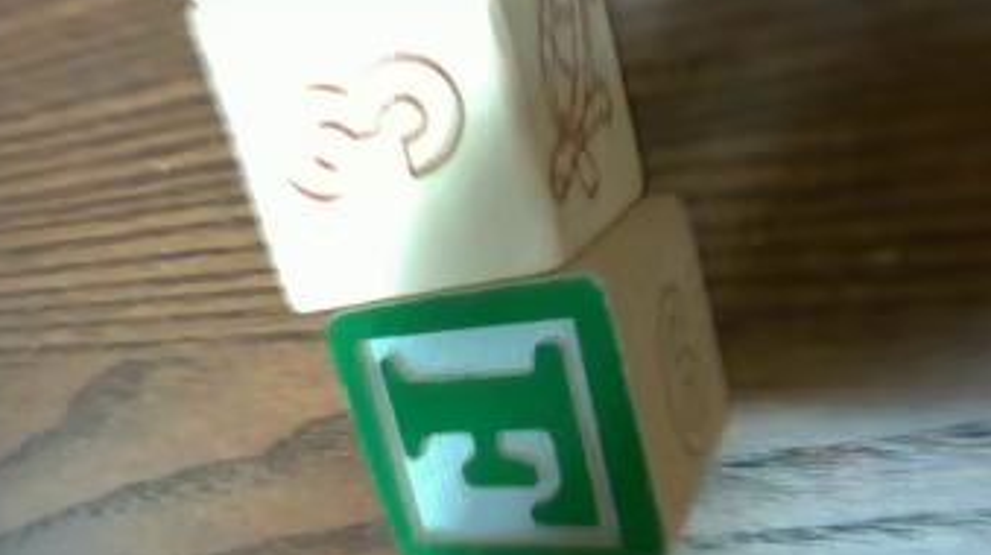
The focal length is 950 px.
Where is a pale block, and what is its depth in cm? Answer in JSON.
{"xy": [413, 59], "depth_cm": 8.0}
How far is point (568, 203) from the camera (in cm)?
8.5
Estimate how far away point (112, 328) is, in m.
0.153
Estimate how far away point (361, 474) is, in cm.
14.3
